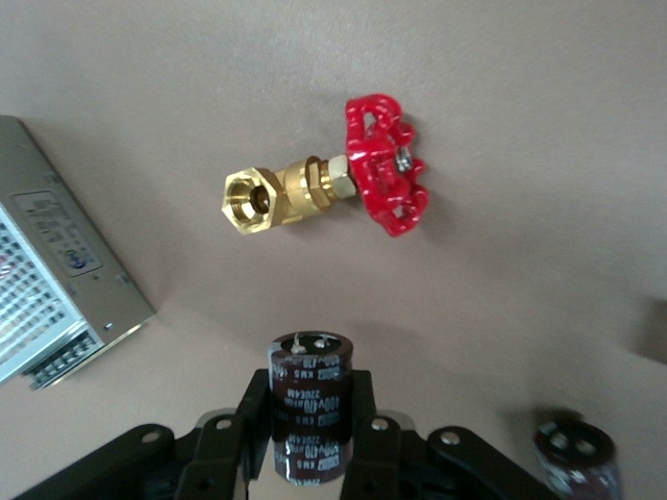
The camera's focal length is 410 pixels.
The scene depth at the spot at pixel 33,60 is 20.0 cm.
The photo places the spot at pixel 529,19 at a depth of 14.5 cm.
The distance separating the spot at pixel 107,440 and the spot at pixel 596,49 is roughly 33.4 cm.
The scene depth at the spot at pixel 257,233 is 19.5 cm.
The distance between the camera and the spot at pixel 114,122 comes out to 19.8 cm.
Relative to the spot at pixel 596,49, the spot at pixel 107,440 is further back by 12.0 cm.
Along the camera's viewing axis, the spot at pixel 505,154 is 15.9 cm out.
